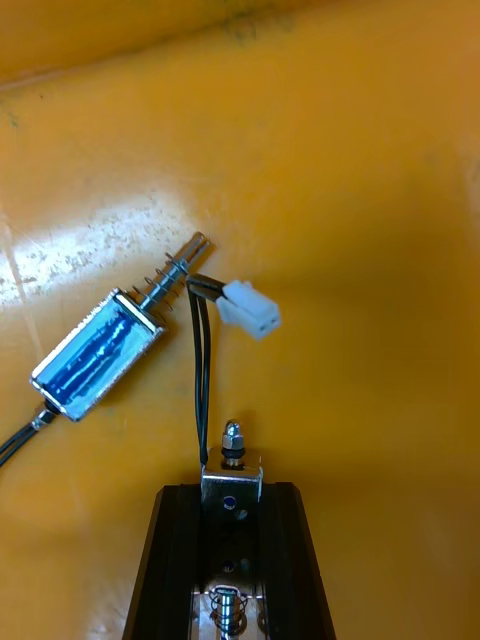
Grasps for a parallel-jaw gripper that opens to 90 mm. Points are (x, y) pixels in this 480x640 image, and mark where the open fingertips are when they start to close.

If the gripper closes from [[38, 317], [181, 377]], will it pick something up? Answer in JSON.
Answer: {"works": true}

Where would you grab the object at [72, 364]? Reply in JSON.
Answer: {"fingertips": [[34, 316], [148, 418]]}

